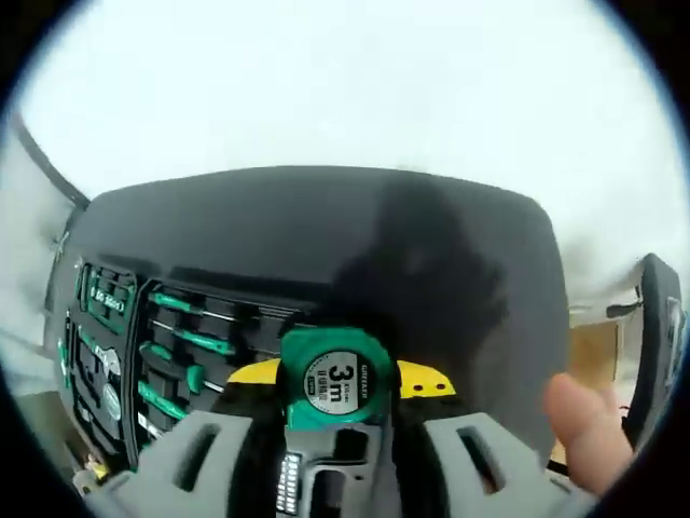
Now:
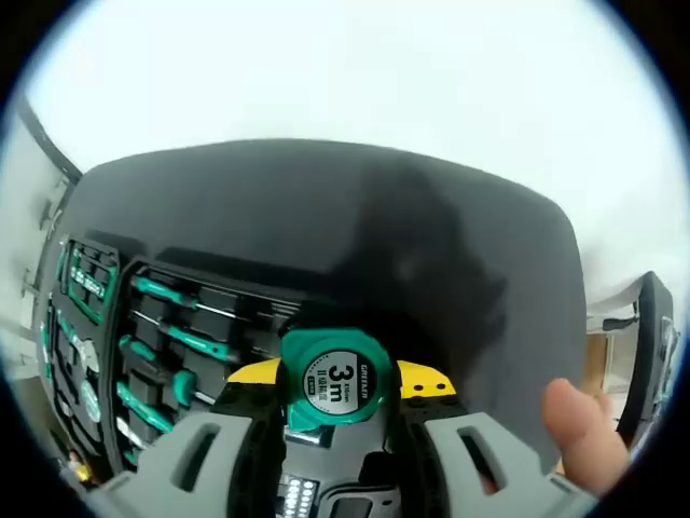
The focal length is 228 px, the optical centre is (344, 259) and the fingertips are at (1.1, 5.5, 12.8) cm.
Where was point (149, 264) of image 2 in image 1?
[162, 282]
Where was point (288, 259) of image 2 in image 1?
[296, 274]
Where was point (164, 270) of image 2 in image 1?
[176, 286]
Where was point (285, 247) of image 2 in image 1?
[292, 263]
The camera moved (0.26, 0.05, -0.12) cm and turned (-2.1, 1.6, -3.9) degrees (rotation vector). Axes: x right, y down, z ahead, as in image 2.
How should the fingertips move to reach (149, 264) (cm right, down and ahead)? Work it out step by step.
Match in image 1: (162, 282)
Lens distortion: too large to triangulate
Depth ≈ 19.7 cm
Right of the camera ≈ -23.1 cm
Down from the camera ≈ 0.6 cm
From the fingertips = (right, down, depth) − fingertips = (-23.1, 0.6, 19.7) − (1.1, 5.5, 12.8) = (-24.2, -4.9, 6.9) cm
Between the fingers? no
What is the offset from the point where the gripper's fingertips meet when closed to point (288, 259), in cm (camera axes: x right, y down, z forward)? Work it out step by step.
Match in image 1: (296, 274)
Lens distortion: small
Corrected for the turn = (296, 274) rotated by (2.1, -1.6, 3.9) degrees = (289, 262)
Disparity in y = 262 − 259 = 3 px, too small to triangulate
Depth ≈ 20.6 cm
Right of the camera = (x − centre x) × depth / focal length = (288 − 344) × 20.6 / 228 = -5.1 cm
Down from the camera = (y − centre y) × depth / focal length = (259 − 259) × 20.6 / 228 = 0.0 cm
From the fingertips = (right, down, depth) − fingertips = (-5.1, 0.0, 20.6) − (1.1, 5.5, 12.8) = (-6.2, -5.5, 7.8) cm
Between the fingers? no
